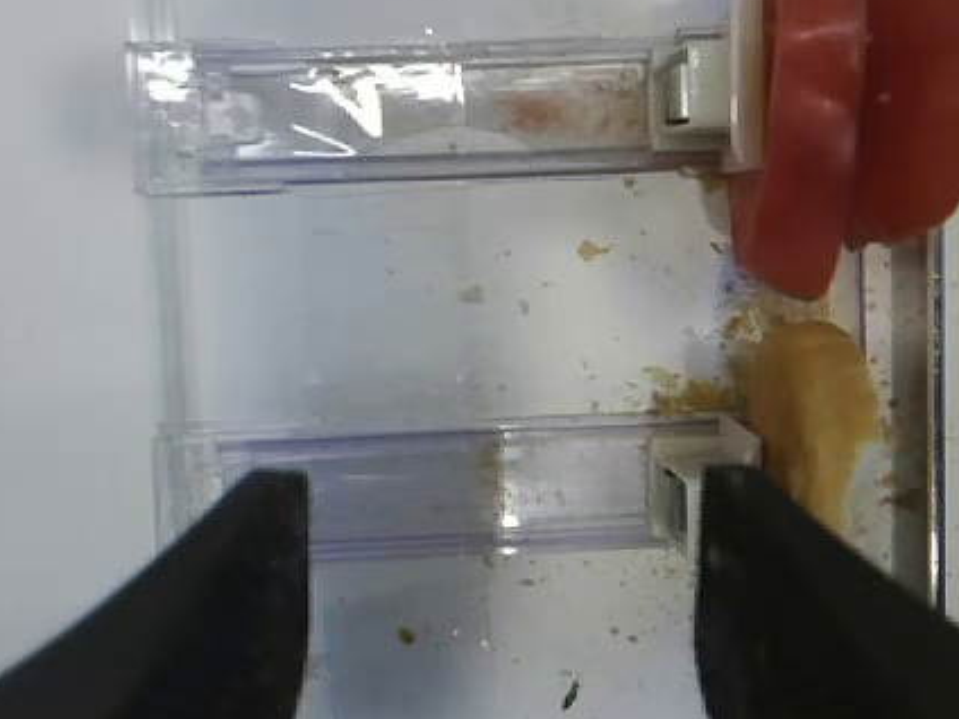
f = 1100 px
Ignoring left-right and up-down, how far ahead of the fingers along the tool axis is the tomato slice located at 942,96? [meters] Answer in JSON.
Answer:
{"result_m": 0.117}
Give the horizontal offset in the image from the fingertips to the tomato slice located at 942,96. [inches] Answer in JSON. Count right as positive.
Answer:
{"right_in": 3.5}
